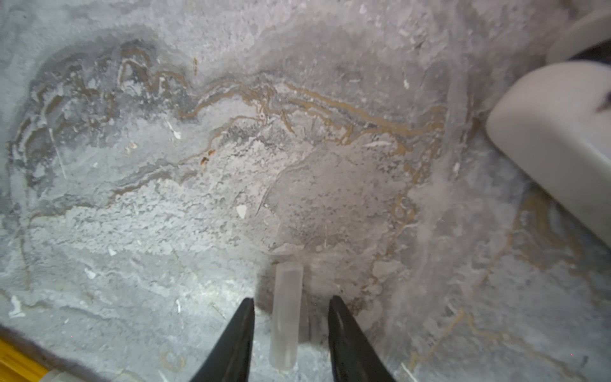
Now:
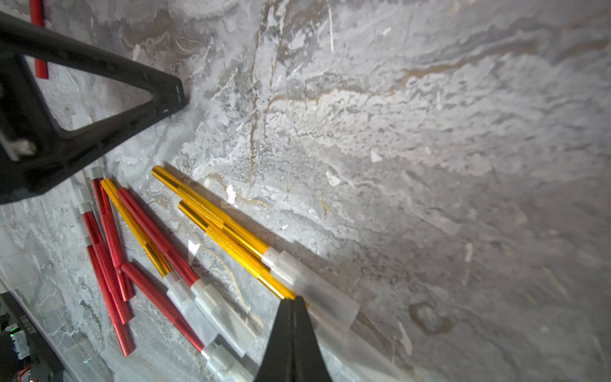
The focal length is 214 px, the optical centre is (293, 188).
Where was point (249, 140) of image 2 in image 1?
[21, 252]
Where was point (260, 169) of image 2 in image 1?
[35, 276]
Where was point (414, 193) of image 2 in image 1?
[140, 273]
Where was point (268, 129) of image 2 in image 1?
[33, 241]
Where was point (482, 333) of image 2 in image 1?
[200, 358]
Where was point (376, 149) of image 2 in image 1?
[111, 246]
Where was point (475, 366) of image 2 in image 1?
out of view
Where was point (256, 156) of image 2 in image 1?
[29, 265]
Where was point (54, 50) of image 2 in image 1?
moved
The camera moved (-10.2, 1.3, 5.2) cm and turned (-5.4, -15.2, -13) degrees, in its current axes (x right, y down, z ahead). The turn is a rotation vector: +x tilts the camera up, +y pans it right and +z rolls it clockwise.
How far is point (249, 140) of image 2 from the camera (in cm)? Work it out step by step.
Same point in image 1: (21, 252)
Lens distortion: small
With the camera's turn undone = (21, 252) rotated by (5.4, 15.2, 13) degrees = (132, 177)
Shift in x = 132 - 249 = -117 px
Pixels from centre = 132 - 293 = -161 px
Depth = (focal length * move right - pixels from centre * move ahead) / shift = (214 * (-10.2) - (-161) * 5.2) / (-117) = (-2182.8 - (-837.2)) / (-117) = -1345.6 / (-117) = 11.5 cm
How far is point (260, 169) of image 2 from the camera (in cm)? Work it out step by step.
Same point in image 1: (35, 276)
Lens distortion: small
With the camera's turn undone = (35, 276) rotated by (5.4, 15.2, 13) degrees = (138, 197)
Shift in x = 138 - 260 = -122 px
Pixels from centre = 138 - 293 = -155 px
Depth = (focal length * move right - pixels from centre * move ahead) / shift = (214 * (-10.2) - (-155) * 5.2) / (-122) = (-2182.8 - (-806)) / (-122) = -1376.8 / (-122) = 11.3 cm
